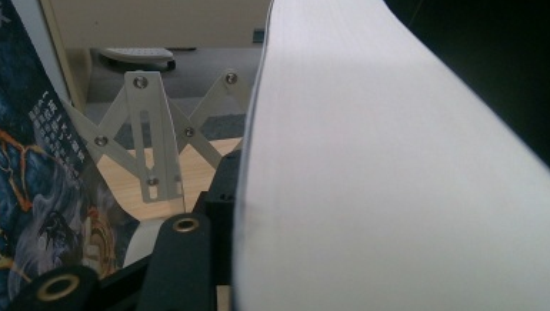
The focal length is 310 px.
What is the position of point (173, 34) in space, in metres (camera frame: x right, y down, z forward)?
(-0.437, -0.520, 1.321)

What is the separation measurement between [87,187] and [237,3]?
128.5 centimetres

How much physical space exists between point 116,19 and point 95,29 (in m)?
0.093

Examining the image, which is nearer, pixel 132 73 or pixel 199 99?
pixel 132 73

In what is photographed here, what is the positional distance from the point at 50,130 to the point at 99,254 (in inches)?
3.86

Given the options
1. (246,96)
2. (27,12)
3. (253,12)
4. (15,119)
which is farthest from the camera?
(253,12)

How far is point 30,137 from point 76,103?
1.405 meters

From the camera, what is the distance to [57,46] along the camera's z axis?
1.176 meters

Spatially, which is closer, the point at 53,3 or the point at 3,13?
the point at 3,13

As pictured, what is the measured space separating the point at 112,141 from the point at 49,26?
48.09 inches

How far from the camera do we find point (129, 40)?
1.274 meters

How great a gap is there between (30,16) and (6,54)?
4.139 ft

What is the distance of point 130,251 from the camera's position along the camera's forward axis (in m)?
0.274

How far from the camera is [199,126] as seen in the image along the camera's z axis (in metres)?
0.268

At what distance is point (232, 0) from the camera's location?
1307 mm

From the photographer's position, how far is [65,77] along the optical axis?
1.255 metres

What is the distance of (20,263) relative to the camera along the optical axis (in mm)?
145

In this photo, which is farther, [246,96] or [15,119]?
[246,96]

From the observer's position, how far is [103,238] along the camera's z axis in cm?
23.8

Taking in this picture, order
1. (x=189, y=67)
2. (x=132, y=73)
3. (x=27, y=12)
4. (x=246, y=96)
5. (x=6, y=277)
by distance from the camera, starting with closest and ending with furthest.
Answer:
(x=6, y=277) < (x=132, y=73) < (x=246, y=96) < (x=27, y=12) < (x=189, y=67)

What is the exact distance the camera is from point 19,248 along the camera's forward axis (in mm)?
146

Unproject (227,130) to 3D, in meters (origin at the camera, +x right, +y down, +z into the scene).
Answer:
(-0.228, -0.120, 1.488)

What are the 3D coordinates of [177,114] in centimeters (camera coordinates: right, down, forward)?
(-8.1, -3.4, 25.5)
